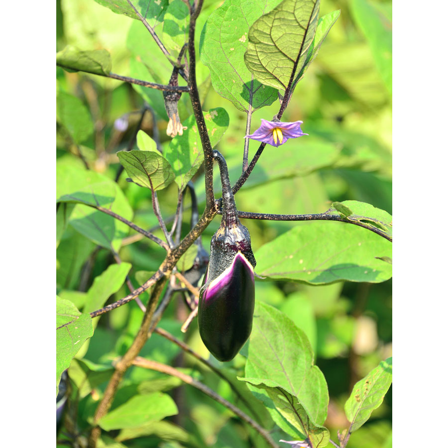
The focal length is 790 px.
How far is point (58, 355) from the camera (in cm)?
57.2
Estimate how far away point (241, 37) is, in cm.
57.0
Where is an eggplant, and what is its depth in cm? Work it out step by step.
Pixel: (227, 282)
Opposite edges: (221, 155), (224, 360)
Apparent size = √((224 - 221)² + (360 - 155)²) = 205 px
Real size ≈ 13.4 cm
Distance = focal length · real size / apparent size = 790 · 13.4 / 205 = 51.6 cm
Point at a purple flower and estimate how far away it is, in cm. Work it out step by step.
Pixel: (277, 132)
Opposite edges: (245, 136), (307, 134)
Apparent size = √((307 - 245)² + (136 - 134)²) = 62 px
Real size ≈ 4.1 cm
Distance = focal length · real size / apparent size = 790 · 4.1 / 62 = 52.2 cm
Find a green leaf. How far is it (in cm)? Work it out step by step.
Pixel: (325, 255)
Opposite edges: (255, 255), (391, 254)
Apparent size = √((391 - 255)² + (255 - 254)²) = 136 px
Real size ≈ 12.6 cm
Distance = focal length · real size / apparent size = 790 · 12.6 / 136 = 73.2 cm
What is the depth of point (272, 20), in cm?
49.2
